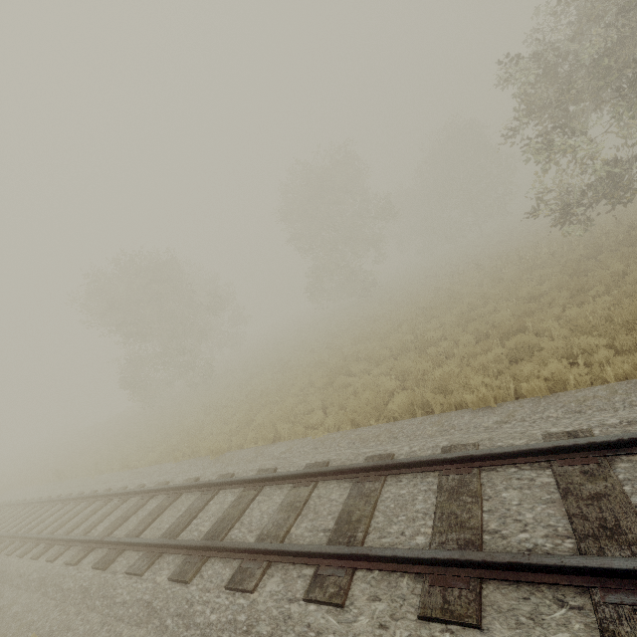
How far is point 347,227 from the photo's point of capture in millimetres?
32781

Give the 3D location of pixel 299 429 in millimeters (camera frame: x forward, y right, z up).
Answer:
(9188, -560, -3201)

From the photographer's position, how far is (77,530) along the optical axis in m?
8.73

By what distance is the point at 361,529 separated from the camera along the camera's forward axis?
4.25 m

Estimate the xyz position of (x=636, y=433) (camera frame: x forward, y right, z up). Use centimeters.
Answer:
(355, 354, -128)

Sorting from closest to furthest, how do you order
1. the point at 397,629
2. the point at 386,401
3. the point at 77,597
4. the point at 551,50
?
the point at 397,629
the point at 77,597
the point at 386,401
the point at 551,50

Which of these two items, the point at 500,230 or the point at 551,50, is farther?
the point at 500,230

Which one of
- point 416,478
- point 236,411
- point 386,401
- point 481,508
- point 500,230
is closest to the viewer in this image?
point 481,508

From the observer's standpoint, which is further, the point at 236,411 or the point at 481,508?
the point at 236,411

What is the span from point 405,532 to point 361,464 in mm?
1426

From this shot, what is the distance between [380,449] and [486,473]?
2035 mm

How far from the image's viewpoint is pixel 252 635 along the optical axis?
144 inches

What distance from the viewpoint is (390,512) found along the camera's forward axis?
4.38 metres

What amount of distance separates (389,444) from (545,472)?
2732 mm

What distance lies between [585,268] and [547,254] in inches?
155

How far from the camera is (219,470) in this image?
8375 millimetres

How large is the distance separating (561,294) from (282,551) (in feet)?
35.0

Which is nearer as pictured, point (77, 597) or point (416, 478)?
point (416, 478)

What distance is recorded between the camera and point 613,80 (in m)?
9.38

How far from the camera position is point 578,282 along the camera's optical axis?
9.86m

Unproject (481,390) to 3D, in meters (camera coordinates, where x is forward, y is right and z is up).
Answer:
(6.12, 3.13, -1.39)

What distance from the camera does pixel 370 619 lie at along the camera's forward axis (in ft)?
10.4

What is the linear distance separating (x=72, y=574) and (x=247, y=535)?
14.9 feet
